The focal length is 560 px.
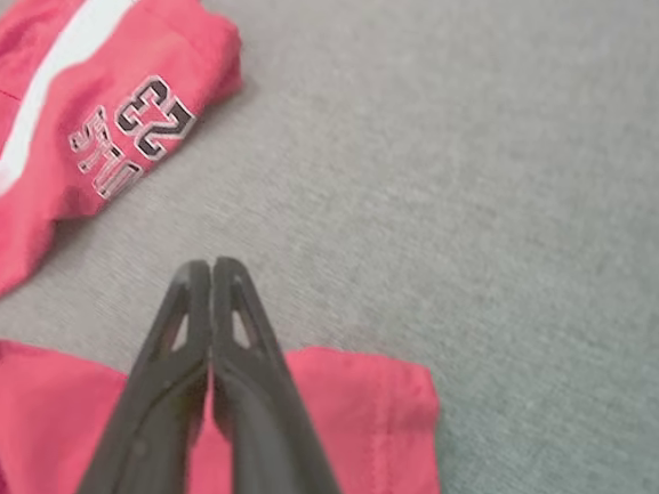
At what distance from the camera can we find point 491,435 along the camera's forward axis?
0.17 m

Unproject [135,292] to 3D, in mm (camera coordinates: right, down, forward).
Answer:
(-85, 20, 238)

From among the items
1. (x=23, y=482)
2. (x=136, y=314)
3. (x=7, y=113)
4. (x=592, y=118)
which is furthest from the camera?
(x=7, y=113)

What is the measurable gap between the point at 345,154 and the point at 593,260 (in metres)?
0.09

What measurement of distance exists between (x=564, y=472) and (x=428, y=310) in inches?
2.22

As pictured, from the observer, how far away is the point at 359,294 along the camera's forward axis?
20.2 cm

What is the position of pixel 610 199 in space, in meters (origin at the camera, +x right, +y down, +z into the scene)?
(0.084, -0.015, 0.191)

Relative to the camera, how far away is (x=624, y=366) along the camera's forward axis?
16.9 centimetres

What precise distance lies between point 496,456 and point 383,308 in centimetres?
5.4

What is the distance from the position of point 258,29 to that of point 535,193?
6.50 inches

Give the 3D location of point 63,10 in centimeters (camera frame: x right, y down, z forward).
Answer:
(-16.6, -15.1, 32.7)

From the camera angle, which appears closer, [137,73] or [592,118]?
[592,118]

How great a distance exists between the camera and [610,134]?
20.3 cm

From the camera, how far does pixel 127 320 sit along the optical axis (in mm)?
234

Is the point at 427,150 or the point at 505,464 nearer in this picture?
the point at 505,464

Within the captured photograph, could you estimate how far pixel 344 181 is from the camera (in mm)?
226

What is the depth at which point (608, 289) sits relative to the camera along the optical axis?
0.588 feet

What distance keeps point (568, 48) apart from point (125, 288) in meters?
0.20

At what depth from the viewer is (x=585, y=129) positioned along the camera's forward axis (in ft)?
0.68

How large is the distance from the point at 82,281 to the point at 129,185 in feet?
0.17

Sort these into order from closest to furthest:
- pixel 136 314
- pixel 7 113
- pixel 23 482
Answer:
1. pixel 23 482
2. pixel 136 314
3. pixel 7 113

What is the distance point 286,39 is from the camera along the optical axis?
278 millimetres

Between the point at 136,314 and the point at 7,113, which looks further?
the point at 7,113
